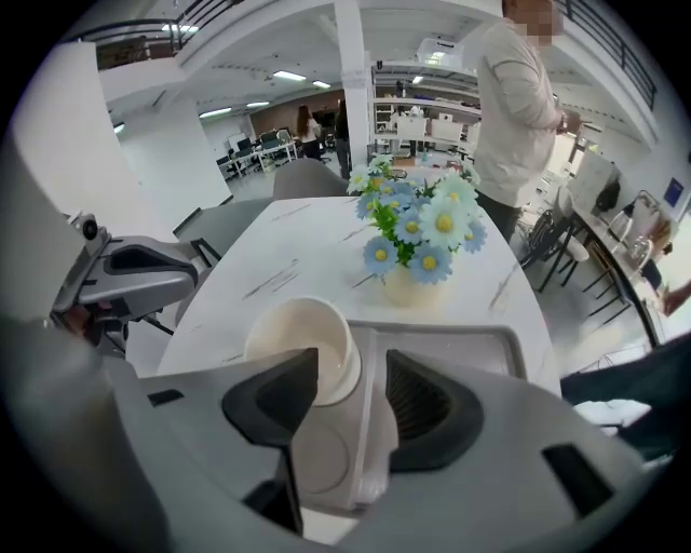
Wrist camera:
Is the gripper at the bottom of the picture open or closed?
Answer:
The gripper is open.
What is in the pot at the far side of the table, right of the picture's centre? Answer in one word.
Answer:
Flowers
Given the tray at (x=475, y=348) and the surface at (x=312, y=245), return the one closer to the camera.
Answer:
the tray at (x=475, y=348)
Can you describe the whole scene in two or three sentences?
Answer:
A gripper reaches over a white table with grey streaks, where a pale cup, a grey tray and a pot of blue and white flowers sit. Another robot gripper is visible at the left, and a person in a light top stands behind the table. The background is a bright, open indoor space with desks, shelves and a few more people.
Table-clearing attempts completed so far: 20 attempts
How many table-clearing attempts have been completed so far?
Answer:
So far, 20 attempts have been completed.
